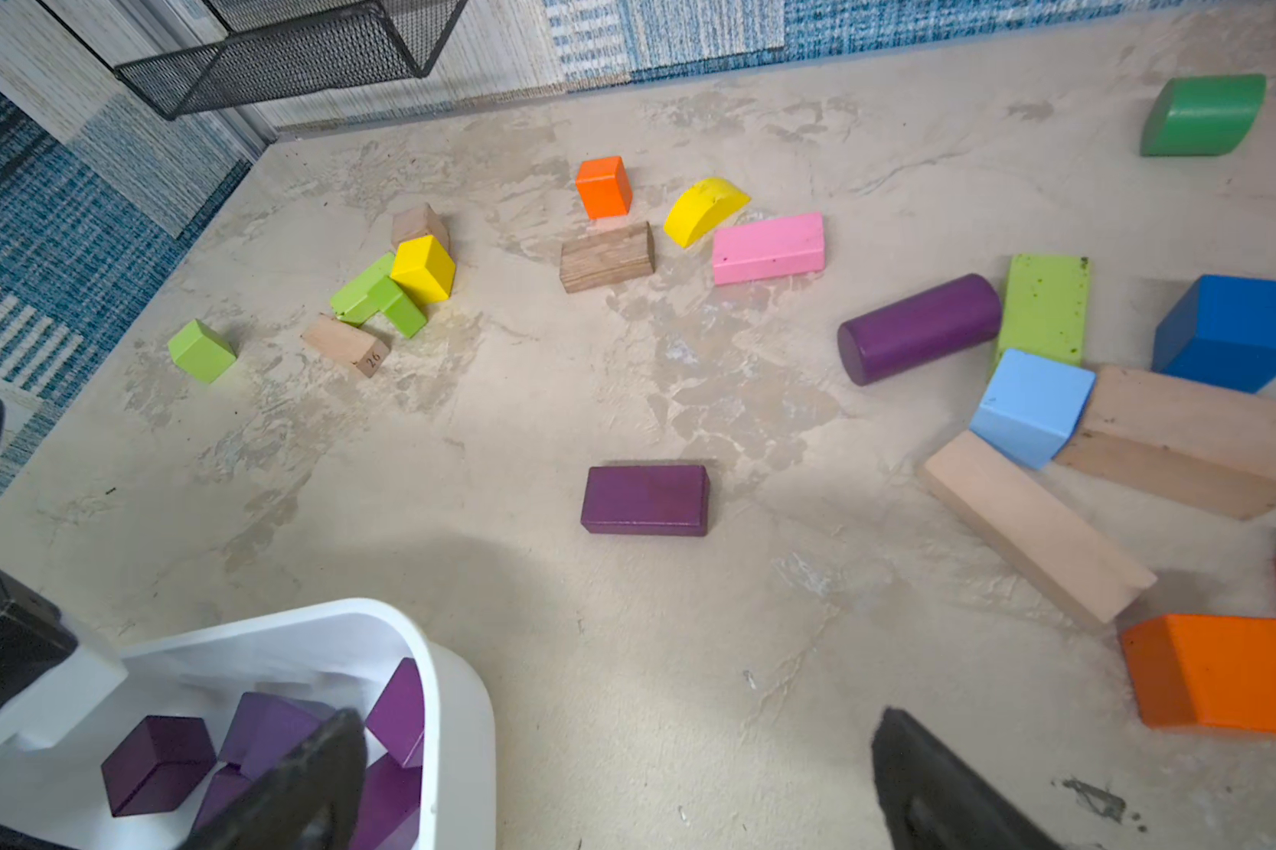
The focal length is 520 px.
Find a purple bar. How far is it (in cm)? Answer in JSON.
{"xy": [637, 499], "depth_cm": 24.7}
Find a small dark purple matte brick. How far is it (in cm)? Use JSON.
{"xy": [162, 760], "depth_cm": 24.4}
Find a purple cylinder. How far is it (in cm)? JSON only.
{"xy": [928, 327], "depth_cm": 22.7}
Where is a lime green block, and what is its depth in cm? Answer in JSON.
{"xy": [203, 355], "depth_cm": 40.8}
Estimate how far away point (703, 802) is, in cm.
19.9
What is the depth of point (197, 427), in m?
0.402
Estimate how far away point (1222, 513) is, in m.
0.187
